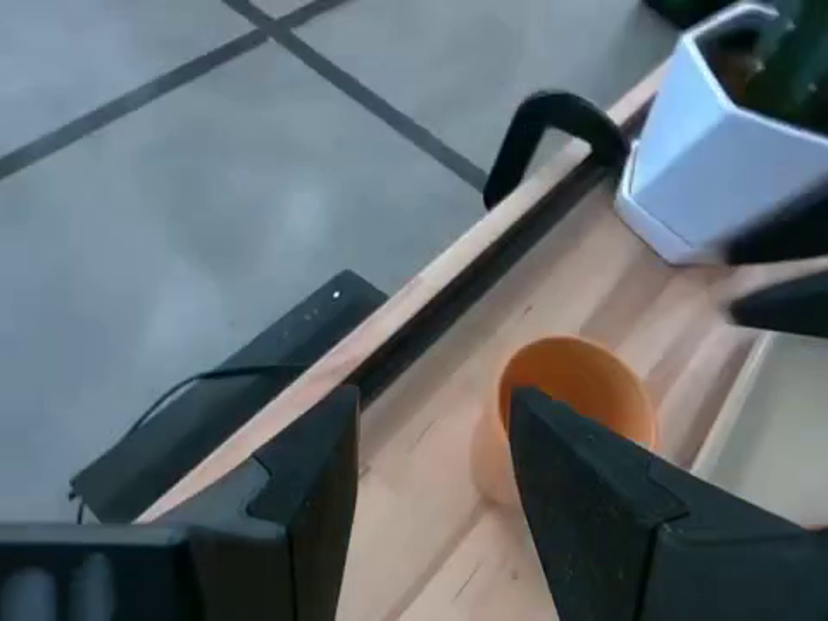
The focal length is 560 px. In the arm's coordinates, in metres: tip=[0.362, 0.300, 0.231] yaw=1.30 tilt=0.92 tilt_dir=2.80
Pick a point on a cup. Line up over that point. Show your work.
Cup: pixel (599, 383)
Where the gripper would land: (374, 580)
Gap right in the image: about 0.107 m
Gap up in the image: about 0.079 m
Image right, in the arm's axes = (cos(yaw), sin(yaw)) = (cos(1.30), sin(1.30)) = (0.267, 0.964)
Image up, in the arm's axes = (-sin(yaw), cos(yaw)) = (-0.964, 0.267)
Move = gap right * image right + gap up * image up = 0.107 * (0.267, 0.964) + 0.079 * (-0.964, 0.267) = (-0.048, 0.124) m
Target = tip + move = (0.362, 0.300) + (-0.048, 0.124) = (0.314, 0.424) m
Distance to move = sqrt((-0.048)^2 + 0.124^2) = 0.133 m
Lined up before moving (within 0.02 m)? 0.133 >= 0.02, so no
